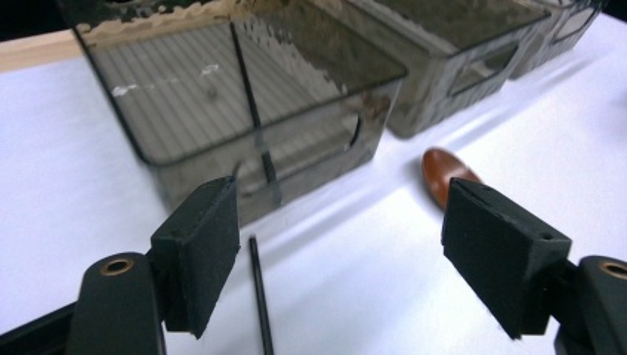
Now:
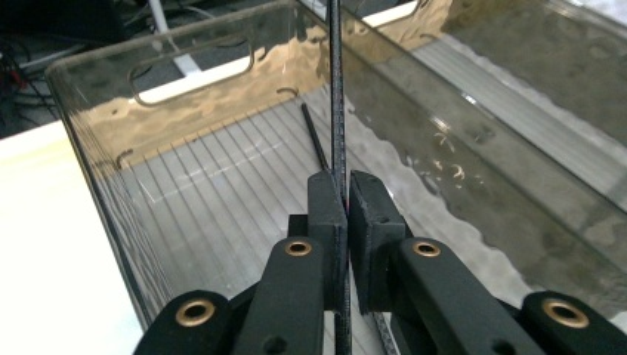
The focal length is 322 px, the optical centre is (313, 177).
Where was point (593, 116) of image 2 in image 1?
[450, 37]
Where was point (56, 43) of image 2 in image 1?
hidden
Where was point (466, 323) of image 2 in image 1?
on the gripper
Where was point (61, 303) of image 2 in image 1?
[36, 120]
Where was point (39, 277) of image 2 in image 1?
[20, 107]
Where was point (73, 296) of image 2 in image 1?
[45, 117]
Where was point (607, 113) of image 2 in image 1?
[457, 32]
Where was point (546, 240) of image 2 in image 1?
[353, 53]
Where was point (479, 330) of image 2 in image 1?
on the gripper
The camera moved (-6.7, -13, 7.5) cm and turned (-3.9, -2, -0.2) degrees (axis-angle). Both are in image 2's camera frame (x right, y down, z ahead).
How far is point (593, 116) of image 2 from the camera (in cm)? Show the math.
In image 1: (450, 37)
Lens distortion: small
Without the rotation = (450, 37) rotated by (3.9, 2, 0.2) degrees = (469, 8)
Disparity in x = 469 - 593 = -124 px
Pixels from centre = 469 - 313 = 156 px
Depth = (focal length * move right - pixels from centre * move ahead) / disparity = (322 * (-6.7) - 156 * 7.5) / (-124) = (-2157.4 - 1170) / (-124) = -3327.4 / (-124) = 26.8 cm
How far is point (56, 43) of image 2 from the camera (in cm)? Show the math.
In image 1: hidden, so can't triangulate
Estimated depth ~ 129.5 cm
